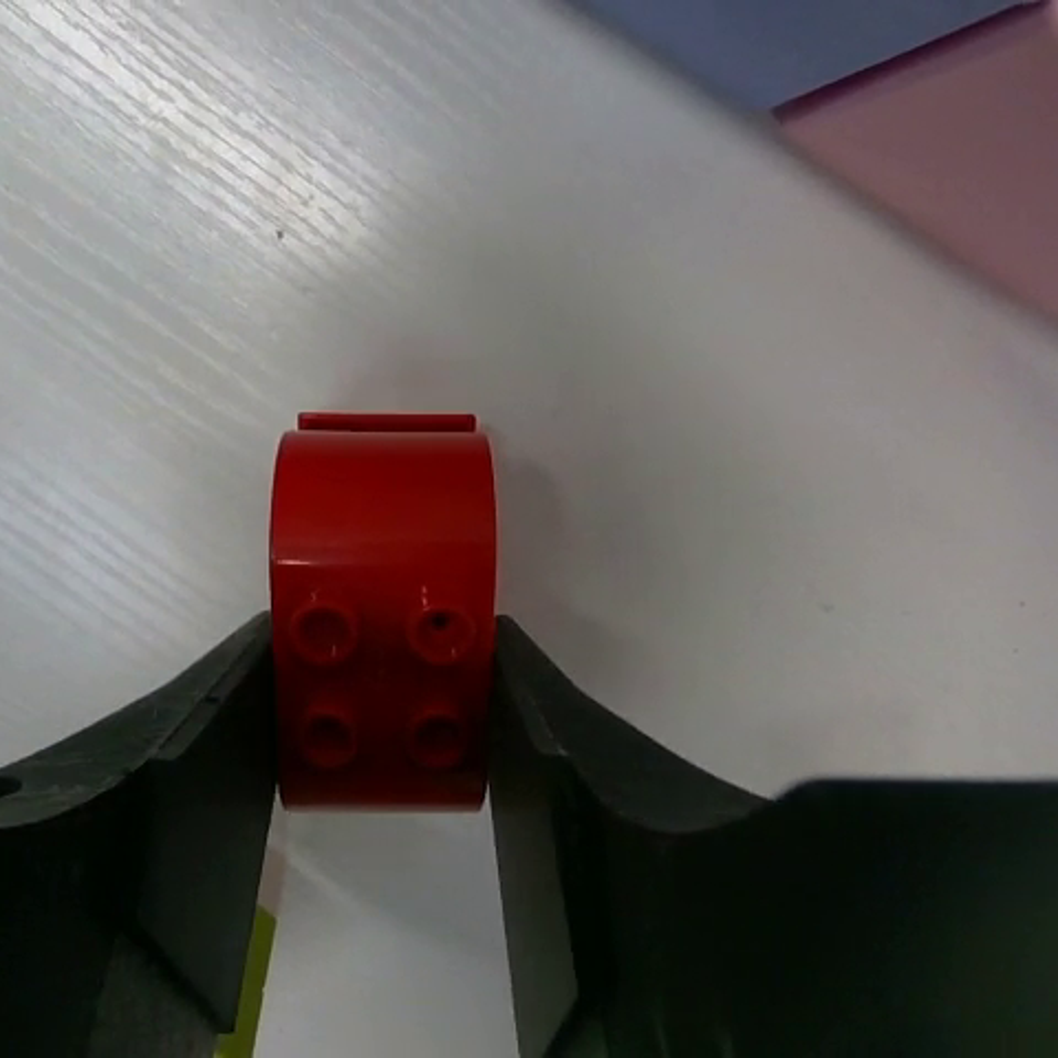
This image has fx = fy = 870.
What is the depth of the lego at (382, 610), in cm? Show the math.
Real size ≈ 3.1 cm
Endpoints: (272, 610), (494, 610)
Size in pixels = 494 − 272 = 222 px
Depth = focal length × real size / size in pixels = 870 × 3.1 / 222 = 12.1 cm
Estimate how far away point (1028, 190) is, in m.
0.125
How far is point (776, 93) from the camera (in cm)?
14.1
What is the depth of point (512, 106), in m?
0.156
